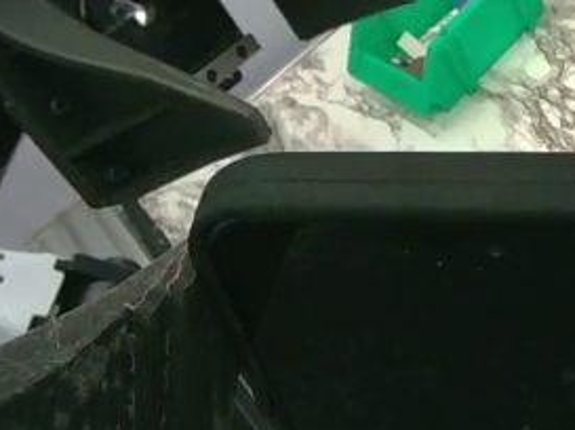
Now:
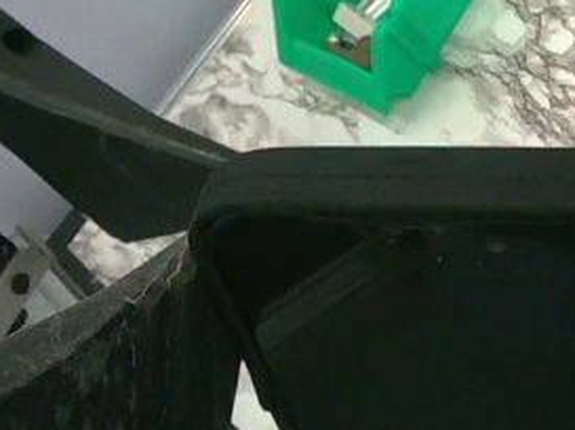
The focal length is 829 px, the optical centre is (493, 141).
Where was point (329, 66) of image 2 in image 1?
[388, 75]
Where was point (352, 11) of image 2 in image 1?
[414, 38]
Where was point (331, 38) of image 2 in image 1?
[393, 59]
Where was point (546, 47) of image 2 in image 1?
[565, 84]
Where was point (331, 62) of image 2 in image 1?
[391, 72]
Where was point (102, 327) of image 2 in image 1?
on the gripper
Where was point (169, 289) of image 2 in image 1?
on the gripper
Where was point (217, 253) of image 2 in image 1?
on the gripper
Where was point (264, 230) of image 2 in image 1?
on the gripper
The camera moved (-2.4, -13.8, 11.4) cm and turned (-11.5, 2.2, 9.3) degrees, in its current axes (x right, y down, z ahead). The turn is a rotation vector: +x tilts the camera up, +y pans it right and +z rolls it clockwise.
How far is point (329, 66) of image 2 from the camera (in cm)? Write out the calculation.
In image 1: (388, 75)
Lens distortion: small
Corrected for the turn = (388, 75) rotated by (11.5, -2.2, -9.3) degrees = (328, -76)
Disparity in y = -76 - 66 = -142 px
Pixels from centre = -76 - 141 = -217 px
Depth = (focal length · move down - pixels from centre · move ahead) / disparity = (829 · (-13.8) - (-217) · 11.4) / (-142) = (-11440.2 - (-2473.8)) / (-142) = -8966.4 / (-142) = 63.1 cm
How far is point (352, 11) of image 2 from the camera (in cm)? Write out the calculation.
In image 1: (414, 38)
Lens distortion: small
Corrected for the turn = (414, 38) rotated by (11.5, -2.2, -9.3) degrees = (347, -120)
Disparity in y = -120 - 11 = -131 px
Pixels from centre = -120 - 141 = -261 px
Depth = (focal length · move down - pixels from centre · move ahead) / disparity = (829 · (-13.8) - (-261) · 11.4) / (-131) = (-11440.2 - (-2975.4)) / (-131) = -8464.8 / (-131) = 64.6 cm
